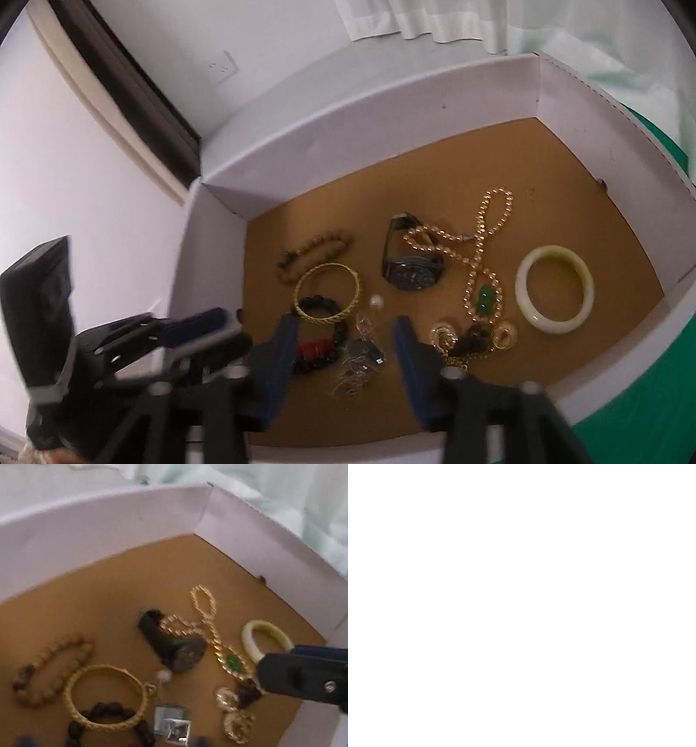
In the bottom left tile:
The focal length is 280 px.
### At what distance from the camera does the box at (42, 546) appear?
About 25.4 cm.

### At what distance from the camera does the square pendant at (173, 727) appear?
About 21.4 cm.

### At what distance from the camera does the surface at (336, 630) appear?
About 38.0 cm.

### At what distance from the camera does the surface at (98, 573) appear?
About 32.3 cm.

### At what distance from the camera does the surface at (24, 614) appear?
About 24.7 cm.

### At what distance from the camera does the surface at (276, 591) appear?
About 43.0 cm.

